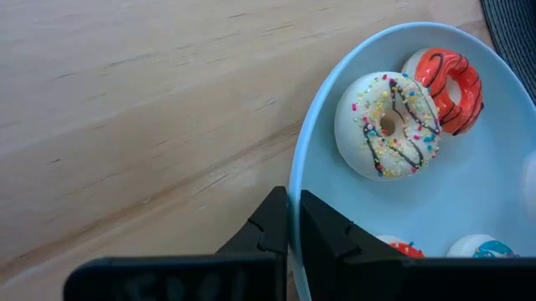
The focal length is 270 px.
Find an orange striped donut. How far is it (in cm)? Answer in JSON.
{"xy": [436, 63], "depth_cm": 12.5}
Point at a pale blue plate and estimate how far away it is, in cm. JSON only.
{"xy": [456, 201], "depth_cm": 14.6}
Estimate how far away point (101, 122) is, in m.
0.095
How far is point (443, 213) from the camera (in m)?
0.142
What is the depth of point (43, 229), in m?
0.087
